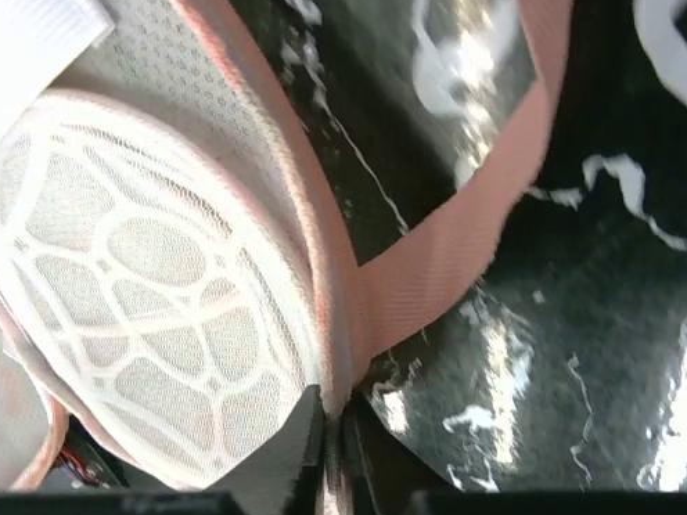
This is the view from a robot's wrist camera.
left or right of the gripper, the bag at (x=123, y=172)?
left

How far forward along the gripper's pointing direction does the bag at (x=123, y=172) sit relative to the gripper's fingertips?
approximately 6.2 centimetres

